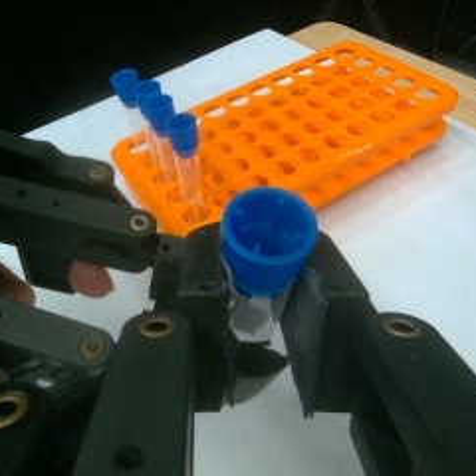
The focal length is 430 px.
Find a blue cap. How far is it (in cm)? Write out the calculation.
Position in the image: (268, 225)
Endpoints: (269, 187), (269, 294)
Size in the image = 294 − 187 = 107 px
True size ≈ 2.2 cm
Distance = focal length × true size ÷ size in the image = 430 × 2.2 ÷ 107 = 8.8 cm
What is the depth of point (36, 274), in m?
0.159
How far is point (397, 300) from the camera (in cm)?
26.6
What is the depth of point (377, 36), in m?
1.372
